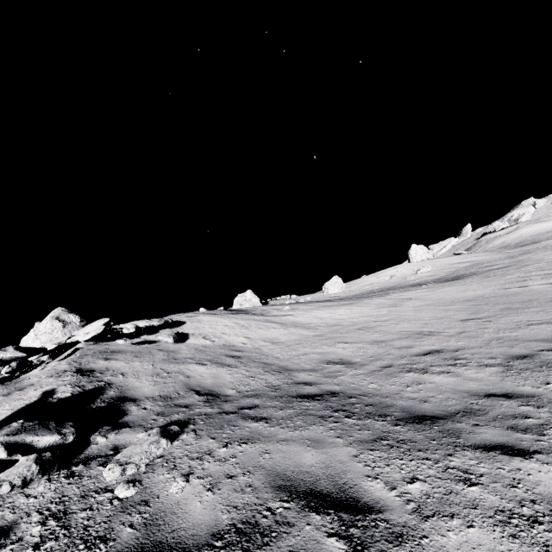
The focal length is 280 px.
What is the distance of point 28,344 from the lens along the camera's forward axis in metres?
15.0

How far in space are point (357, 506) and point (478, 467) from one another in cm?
157

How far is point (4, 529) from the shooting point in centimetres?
296

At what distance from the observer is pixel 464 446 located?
3.68 metres

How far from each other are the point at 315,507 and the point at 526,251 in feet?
147

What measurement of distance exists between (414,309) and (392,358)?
8.27 m

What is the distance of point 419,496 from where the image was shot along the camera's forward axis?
2.91 meters

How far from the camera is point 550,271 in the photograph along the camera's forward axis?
1942 centimetres

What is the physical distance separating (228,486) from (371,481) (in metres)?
1.67

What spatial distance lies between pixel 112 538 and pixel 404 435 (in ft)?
12.4

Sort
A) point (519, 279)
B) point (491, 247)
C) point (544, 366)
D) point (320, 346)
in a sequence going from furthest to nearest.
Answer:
1. point (491, 247)
2. point (519, 279)
3. point (320, 346)
4. point (544, 366)

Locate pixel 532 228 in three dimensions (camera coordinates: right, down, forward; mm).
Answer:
(67228, -12542, 72312)

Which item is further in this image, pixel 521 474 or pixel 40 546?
pixel 521 474

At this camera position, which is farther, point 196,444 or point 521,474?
point 196,444

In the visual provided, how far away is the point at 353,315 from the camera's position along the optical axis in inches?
634

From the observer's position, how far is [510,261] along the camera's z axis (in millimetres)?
29766

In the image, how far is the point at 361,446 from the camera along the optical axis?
383cm

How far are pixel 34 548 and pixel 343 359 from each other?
7.69 meters

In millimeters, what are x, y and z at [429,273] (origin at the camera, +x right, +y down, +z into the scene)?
(19000, -266, 34062)

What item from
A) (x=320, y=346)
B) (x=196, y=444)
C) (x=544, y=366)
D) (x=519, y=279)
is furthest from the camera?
(x=519, y=279)

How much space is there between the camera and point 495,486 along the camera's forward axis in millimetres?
2953

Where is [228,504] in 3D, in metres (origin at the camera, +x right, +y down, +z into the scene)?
(-0.53, 2.50, 3.03)
